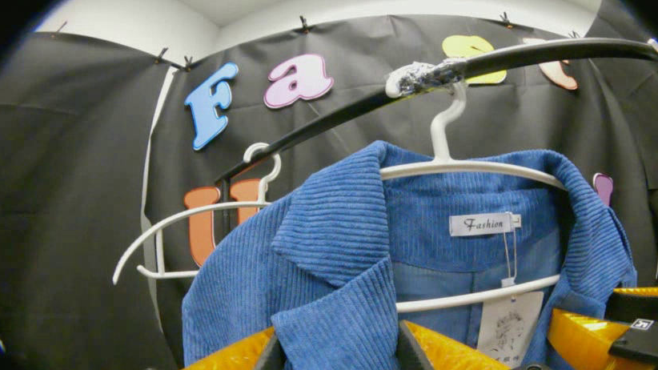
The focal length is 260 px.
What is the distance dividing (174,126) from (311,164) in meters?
0.537

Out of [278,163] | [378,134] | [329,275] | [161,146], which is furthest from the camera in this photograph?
[161,146]

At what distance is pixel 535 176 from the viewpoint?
0.124 metres

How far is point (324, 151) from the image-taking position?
62.0cm

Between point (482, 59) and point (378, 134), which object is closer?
point (482, 59)

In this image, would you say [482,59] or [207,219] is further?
[207,219]

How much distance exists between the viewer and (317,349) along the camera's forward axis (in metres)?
0.093

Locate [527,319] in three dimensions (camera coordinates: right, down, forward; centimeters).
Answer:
(13.1, 9.5, 10.7)

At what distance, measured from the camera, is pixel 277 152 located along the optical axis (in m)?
0.298

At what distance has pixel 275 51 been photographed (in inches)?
29.05

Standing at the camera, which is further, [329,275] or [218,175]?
[218,175]

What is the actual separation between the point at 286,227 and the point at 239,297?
0.179 feet

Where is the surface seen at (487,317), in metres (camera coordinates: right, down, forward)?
(0.101, 0.092, 0.118)

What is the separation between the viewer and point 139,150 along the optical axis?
2.168 ft

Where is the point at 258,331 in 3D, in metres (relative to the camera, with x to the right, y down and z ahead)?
(-0.039, 0.087, 0.112)

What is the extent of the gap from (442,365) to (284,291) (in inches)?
3.47

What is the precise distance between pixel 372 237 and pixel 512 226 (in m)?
0.095

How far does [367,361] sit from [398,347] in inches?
0.78

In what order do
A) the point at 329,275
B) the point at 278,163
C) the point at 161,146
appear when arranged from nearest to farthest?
the point at 329,275 < the point at 278,163 < the point at 161,146

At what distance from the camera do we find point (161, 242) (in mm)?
213

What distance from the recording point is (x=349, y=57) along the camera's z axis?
66.5 centimetres

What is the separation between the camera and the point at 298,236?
123mm

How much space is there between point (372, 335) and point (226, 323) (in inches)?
3.51
